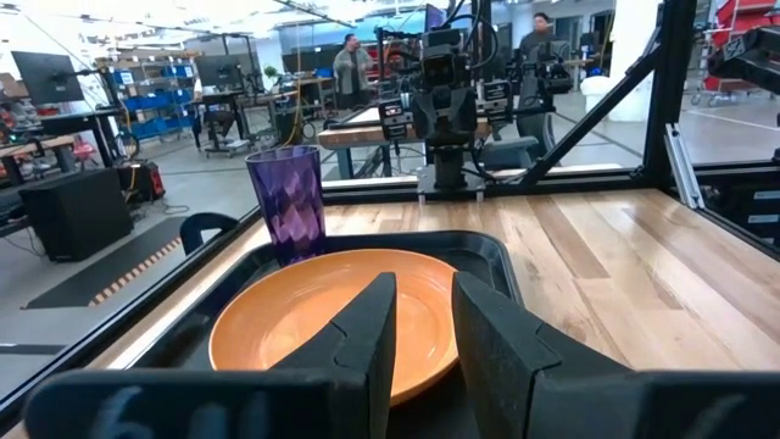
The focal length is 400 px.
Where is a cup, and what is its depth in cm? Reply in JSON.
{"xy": [285, 172], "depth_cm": 47.2}
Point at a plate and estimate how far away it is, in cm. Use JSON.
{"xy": [288, 305], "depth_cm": 43.9}
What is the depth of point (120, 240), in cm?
323.4
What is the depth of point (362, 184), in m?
0.85
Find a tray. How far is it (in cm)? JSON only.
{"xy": [432, 416], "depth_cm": 28.8}
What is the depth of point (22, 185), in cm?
305.0
